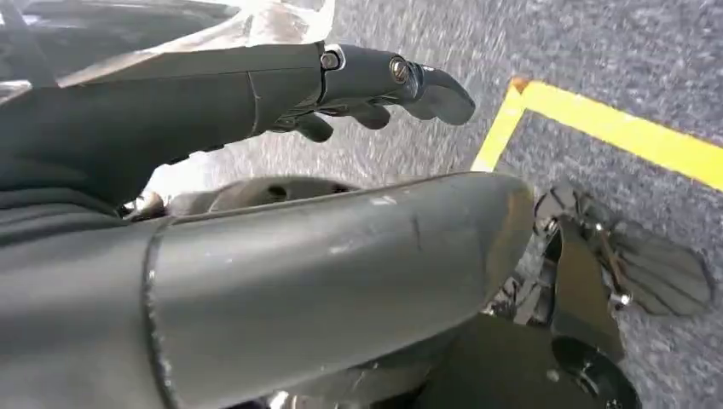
Is the spot at (569, 250) farther from the camera than the spot at (548, 363)? Format: JSON
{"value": true}
Estimate depth: the spot at (527, 341). I need it in millimetres. No need to be exact. Format: JSON
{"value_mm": 212}
Give me the range from the camera to the spot at (461, 372). I need it in millimetres. No need to be exact. Format: JSON
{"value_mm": 175}
